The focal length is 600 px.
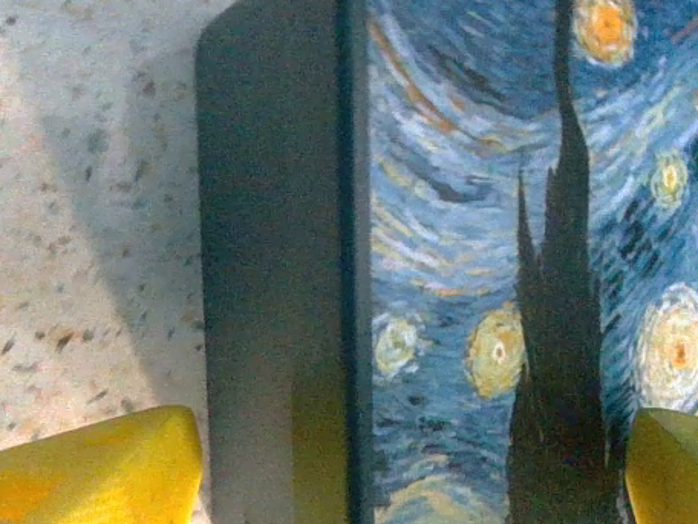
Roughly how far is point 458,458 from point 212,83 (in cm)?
8.0

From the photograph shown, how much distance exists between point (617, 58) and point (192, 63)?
8.6 cm

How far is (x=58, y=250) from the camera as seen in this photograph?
0.392ft

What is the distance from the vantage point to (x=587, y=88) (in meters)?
0.08

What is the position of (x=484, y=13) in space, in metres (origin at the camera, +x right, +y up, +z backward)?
(0.016, 0.030, -0.068)

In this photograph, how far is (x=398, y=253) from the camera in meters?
0.07

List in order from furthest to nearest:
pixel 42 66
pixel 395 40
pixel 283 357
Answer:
pixel 42 66
pixel 283 357
pixel 395 40

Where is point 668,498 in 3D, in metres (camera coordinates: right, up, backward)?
(0.043, -0.032, -0.078)

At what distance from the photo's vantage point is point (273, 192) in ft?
0.27

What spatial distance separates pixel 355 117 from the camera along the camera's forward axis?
0.06 meters

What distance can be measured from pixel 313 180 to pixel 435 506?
0.04m

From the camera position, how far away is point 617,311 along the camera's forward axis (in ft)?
0.28

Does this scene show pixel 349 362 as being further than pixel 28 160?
No

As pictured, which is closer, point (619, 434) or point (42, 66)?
point (619, 434)

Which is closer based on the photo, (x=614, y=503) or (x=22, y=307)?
(x=614, y=503)

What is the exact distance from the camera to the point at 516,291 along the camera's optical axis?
7.5 cm

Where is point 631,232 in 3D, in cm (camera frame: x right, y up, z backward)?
(4.1, 0.4, -8.4)

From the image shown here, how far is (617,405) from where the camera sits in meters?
0.09

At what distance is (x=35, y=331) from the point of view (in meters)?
0.12

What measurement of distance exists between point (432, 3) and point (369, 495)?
0.06 metres

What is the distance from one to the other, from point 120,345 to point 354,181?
83 millimetres

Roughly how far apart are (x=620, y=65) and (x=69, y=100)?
9.9 cm

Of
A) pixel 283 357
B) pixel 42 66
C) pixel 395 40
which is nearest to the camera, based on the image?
pixel 395 40
